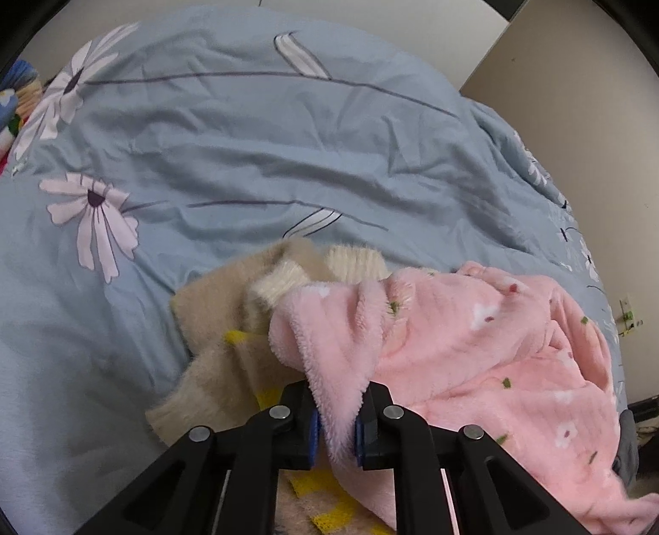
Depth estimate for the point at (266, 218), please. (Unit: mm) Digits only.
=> 241
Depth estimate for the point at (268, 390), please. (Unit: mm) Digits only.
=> 132
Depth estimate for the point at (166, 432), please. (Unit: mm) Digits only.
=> 115
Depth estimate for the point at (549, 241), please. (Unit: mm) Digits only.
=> 513
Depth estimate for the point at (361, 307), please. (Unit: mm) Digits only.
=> 117
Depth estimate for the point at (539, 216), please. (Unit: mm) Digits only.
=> 554
